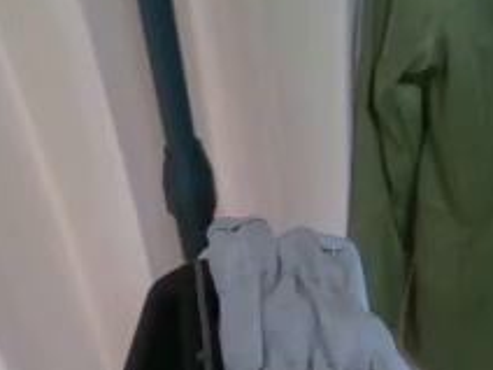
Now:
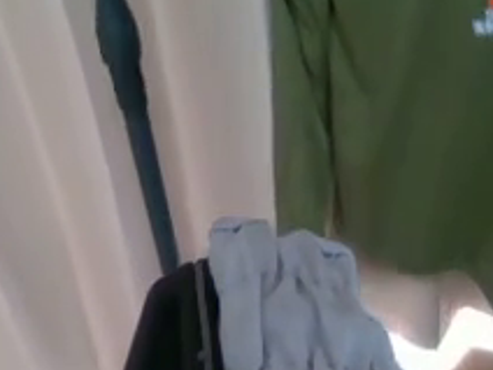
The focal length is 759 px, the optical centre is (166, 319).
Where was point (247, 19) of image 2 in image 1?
[314, 124]
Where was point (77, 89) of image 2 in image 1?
[114, 199]
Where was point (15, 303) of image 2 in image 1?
out of view
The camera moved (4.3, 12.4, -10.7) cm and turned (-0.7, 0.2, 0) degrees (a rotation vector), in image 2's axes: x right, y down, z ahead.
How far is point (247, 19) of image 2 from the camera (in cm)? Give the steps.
Same point in image 1: (314, 124)
Lens distortion: small
Corrected for the turn = (314, 124) rotated by (0.7, -0.2, 0) degrees = (312, 114)
Parallax in y = 114 - 19 = 95 px
Pixels from centre = 114 - 319 = -205 px
Depth = (focal length × move down - pixels from centre × move ahead) / parallax = (759 × 12.4 - (-205) × (-10.7)) / 95 = (9411.6 - 2193.5) / 95 = 7218.1 / 95 = 76.0 cm
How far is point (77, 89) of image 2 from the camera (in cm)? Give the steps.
Same point in image 1: (114, 199)
Lens distortion: small
Corrected for the turn = (114, 199) rotated by (0.7, -0.2, 0) degrees = (111, 189)
Parallax in y = 189 - 89 = 100 px
Pixels from centre = 189 - 319 = -130 px
Depth = (focal length × move down - pixels from centre × move ahead) / parallax = (759 × 12.4 - (-130) × (-10.7)) / 100 = (9411.6 - 1391) / 100 = 8020.6 / 100 = 80.2 cm
